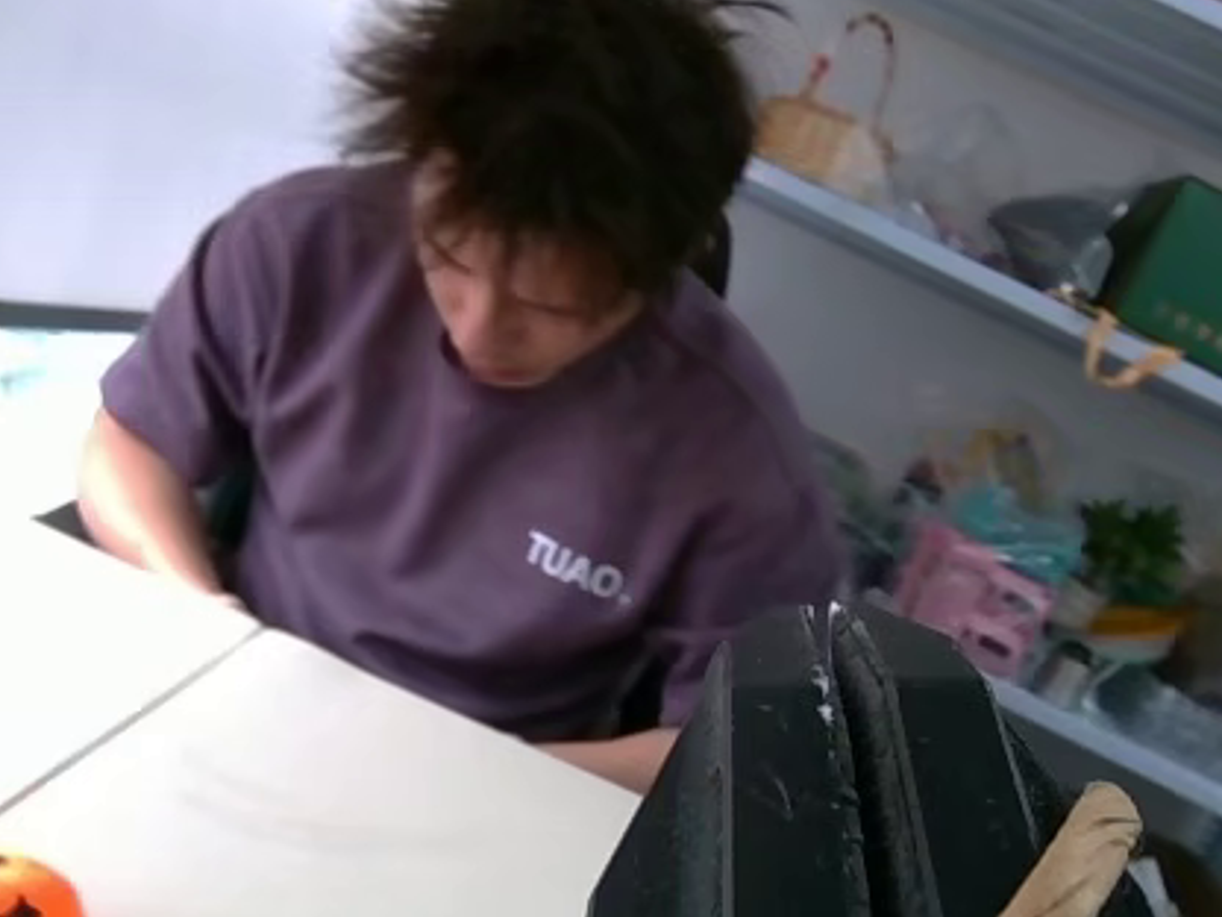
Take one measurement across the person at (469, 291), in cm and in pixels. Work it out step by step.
Actual size ~ 45.0 cm
Edge pixels: (255, 191), (809, 449)
Size in the image = sqrt((809 - 255)**2 + (449 - 191)**2) = 611 px
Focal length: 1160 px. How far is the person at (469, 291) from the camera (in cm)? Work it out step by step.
Depth = focal length * actual size / size in the image = 1160 * 45.0 / 611 = 85.4 cm
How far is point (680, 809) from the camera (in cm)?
7.3
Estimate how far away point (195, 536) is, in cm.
88.3
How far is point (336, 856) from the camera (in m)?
0.494
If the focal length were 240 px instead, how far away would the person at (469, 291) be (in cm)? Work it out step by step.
Depth = focal length * actual size / size in the image = 240 * 45.0 / 611 = 17.7 cm
